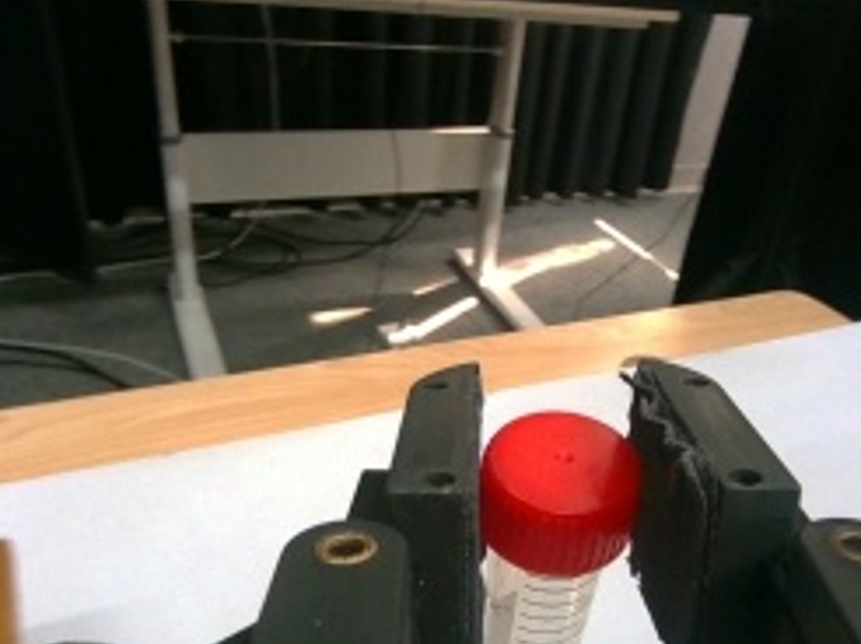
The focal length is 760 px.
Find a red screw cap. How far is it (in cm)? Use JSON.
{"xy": [561, 463], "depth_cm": 9.6}
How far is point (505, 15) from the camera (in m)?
1.226
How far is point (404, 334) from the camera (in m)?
1.746
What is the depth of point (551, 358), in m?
0.583
